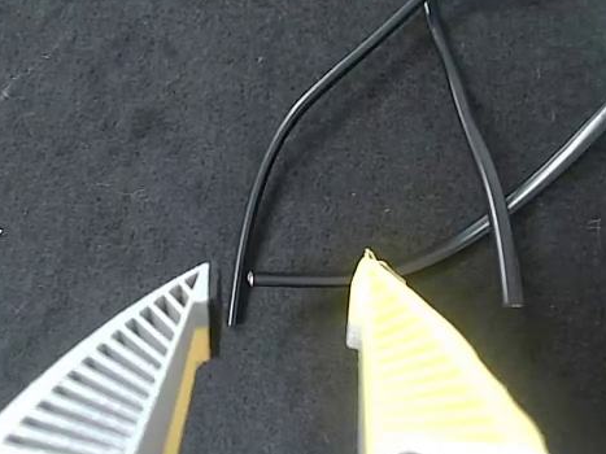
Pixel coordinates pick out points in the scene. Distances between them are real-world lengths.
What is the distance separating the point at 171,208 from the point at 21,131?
0.206ft

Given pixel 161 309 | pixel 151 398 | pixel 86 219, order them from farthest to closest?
pixel 86 219 → pixel 161 309 → pixel 151 398

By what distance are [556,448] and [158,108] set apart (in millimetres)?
148

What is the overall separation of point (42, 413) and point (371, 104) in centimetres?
12.9

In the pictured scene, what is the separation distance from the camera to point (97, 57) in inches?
7.70

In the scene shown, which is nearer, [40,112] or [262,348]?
[262,348]

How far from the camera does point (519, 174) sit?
0.173 metres

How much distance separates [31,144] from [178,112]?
5.3 centimetres

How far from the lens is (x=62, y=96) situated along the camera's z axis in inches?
7.66

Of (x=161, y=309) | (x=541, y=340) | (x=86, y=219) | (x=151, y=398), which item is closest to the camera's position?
(x=151, y=398)

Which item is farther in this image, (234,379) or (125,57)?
(125,57)

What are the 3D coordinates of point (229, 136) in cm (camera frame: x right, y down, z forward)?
(-2.3, -2.9, 18.5)

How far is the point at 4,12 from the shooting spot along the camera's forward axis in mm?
204

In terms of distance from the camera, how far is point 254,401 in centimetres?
17.0

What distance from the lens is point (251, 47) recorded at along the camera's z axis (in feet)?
0.622

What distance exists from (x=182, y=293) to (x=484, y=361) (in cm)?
8.7

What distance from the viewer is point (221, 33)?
192 mm

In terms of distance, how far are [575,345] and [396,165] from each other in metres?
0.066

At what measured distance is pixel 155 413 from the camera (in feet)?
0.308

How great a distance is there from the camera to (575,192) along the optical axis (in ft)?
0.560

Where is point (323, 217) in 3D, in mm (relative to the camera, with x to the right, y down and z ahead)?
(6, -3, 177)

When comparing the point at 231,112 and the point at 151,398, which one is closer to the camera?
the point at 151,398

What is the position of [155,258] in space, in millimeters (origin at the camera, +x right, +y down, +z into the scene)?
(-46, 10, 181)
